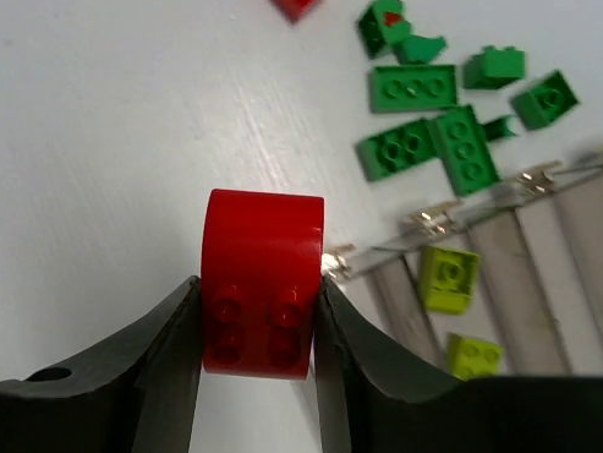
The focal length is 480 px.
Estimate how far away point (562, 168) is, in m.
0.376
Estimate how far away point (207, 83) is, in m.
0.337
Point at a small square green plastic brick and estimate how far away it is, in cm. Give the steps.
Pixel: (551, 98)
Edge pixels: (535, 86), (556, 120)
Apparent size = √((556 - 535)² + (120 - 86)²) = 40 px
Real size ≈ 3.0 cm
Depth = focal length × real size / apparent size = 480 × 3.0 / 40 = 36.0 cm
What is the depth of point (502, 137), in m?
0.340
